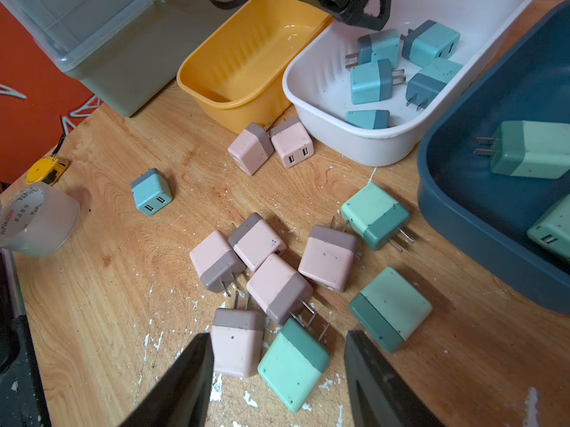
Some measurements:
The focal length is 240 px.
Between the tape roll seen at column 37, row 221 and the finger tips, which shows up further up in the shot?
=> In the shot, the tape roll seen at column 37, row 221 appears further up.
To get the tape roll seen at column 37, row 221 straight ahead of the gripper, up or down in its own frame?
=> To aim directly at the tape roll seen at column 37, row 221, the end effector must shift, in its own frame, down.
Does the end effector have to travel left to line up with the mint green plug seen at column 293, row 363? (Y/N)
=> N
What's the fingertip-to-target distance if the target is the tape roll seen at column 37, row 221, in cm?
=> 40.1 centimeters, roughly.
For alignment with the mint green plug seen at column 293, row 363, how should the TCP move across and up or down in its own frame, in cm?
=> It's 1.1 centimeters right and 8.9 centimeters down in the gripper's frame.
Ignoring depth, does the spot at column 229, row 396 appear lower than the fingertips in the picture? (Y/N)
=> Y.
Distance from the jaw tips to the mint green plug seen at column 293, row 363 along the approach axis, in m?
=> About 0.049 meters along the axis.
